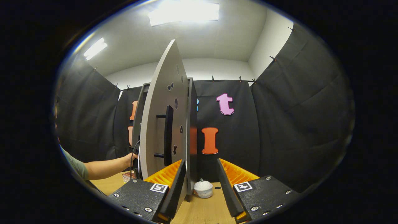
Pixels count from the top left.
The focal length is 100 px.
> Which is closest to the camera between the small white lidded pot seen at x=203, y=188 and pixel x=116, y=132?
the small white lidded pot seen at x=203, y=188
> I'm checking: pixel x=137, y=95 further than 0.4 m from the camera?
yes
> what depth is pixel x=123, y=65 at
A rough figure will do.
about 1.5 m
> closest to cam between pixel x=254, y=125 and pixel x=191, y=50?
pixel x=254, y=125
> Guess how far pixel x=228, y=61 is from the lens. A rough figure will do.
about 1.9 m
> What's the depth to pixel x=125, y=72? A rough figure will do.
about 1.7 m
